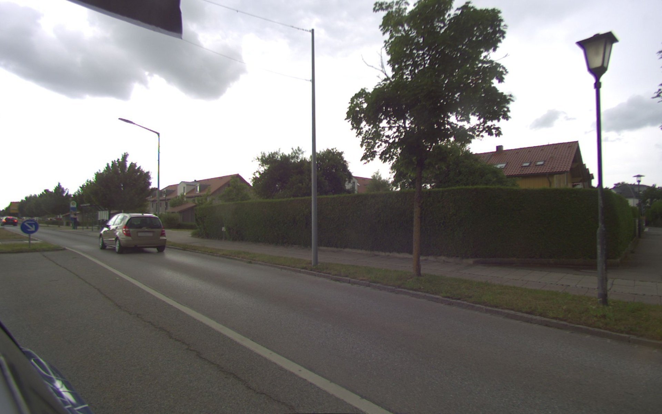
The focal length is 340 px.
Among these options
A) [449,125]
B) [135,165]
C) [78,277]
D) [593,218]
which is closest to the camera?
[449,125]

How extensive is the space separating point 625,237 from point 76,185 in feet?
178

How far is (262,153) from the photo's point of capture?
83.6 ft

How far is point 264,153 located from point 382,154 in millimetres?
19724

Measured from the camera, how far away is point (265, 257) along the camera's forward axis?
11.4 metres

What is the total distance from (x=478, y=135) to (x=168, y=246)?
11455 millimetres

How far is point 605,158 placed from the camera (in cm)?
548

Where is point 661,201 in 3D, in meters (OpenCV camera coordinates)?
(55.65, -0.63, 56.98)

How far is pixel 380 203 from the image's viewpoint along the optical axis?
11838 mm

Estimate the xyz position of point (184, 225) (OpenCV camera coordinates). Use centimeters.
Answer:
(-1559, 212, 3788)

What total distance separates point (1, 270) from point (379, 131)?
406 inches

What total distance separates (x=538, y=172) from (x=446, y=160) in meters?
24.5

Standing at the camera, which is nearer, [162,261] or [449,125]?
[449,125]

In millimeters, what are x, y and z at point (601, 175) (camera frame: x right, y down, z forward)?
(4396, -466, 5477)

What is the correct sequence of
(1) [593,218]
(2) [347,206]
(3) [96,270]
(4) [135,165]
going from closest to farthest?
(3) [96,270]
(1) [593,218]
(2) [347,206]
(4) [135,165]

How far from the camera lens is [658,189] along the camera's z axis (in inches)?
2449

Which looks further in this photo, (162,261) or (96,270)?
(162,261)

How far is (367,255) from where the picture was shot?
12226mm

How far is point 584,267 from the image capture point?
31.4 ft

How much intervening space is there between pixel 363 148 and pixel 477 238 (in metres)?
4.67

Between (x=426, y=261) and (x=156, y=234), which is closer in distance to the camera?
(x=426, y=261)

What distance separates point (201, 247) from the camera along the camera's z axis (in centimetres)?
1547

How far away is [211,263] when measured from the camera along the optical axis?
1103 cm
